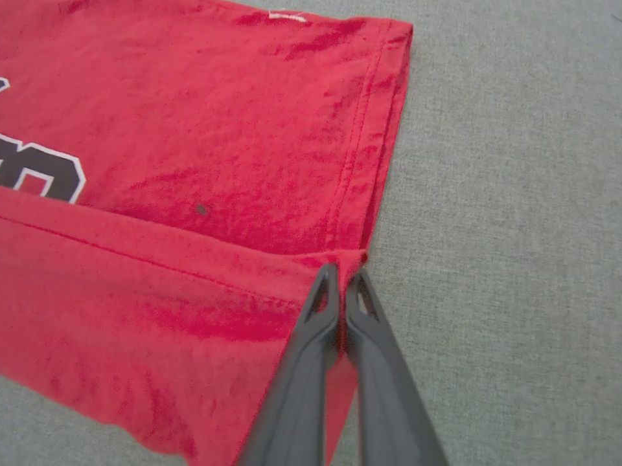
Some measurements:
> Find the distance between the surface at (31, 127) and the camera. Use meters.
0.184
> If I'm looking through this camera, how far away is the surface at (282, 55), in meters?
0.193
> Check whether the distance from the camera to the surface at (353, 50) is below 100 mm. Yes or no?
No
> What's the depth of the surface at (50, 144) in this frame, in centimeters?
18.0
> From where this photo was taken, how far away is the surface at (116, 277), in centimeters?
14.3
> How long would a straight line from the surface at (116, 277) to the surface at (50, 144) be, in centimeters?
9.5
